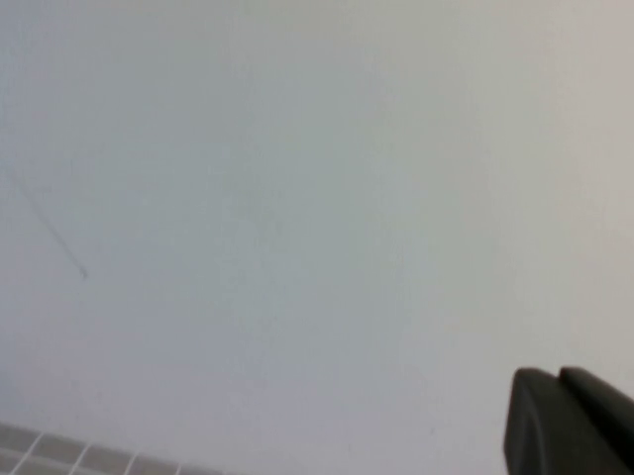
What's the spatial distance between the thin dark scratch at pixel (x=67, y=250) and the spot at (x=243, y=247)? Answer unknown if you can't see it.

Between the thin dark scratch at pixel (x=67, y=250) and the spot at (x=243, y=247), the distance is 166 mm.

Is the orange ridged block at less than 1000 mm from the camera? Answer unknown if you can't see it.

unknown

Which one's further back, the spot at (x=108, y=152) or the spot at (x=68, y=391)?

Of the spot at (x=108, y=152) and the spot at (x=68, y=391), the more remote from the camera is the spot at (x=68, y=391).

